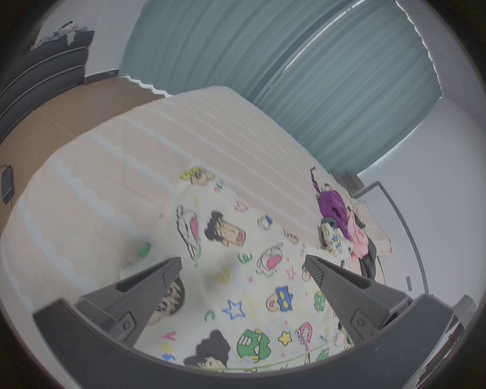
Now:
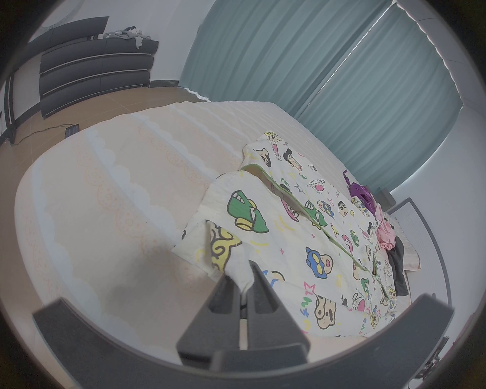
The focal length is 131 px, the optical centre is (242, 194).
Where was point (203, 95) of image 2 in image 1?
[146, 82]
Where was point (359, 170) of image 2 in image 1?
[326, 155]
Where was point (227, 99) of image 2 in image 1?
[175, 85]
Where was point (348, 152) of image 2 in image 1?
[315, 137]
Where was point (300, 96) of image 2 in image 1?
[260, 76]
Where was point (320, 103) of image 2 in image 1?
[283, 85]
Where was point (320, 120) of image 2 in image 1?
[284, 104]
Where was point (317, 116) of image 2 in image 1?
[280, 100]
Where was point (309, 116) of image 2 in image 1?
[271, 100]
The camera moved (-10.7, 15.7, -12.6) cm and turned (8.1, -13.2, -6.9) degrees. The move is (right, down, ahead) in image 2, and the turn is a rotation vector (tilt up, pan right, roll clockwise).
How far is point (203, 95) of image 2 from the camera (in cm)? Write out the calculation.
In image 1: (146, 82)
Lens distortion: too large to triangulate
Depth by eye ~ 144.5 cm
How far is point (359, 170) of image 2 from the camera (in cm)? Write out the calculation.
In image 1: (326, 155)
Lens distortion: too large to triangulate
Depth by eye ~ 133.4 cm
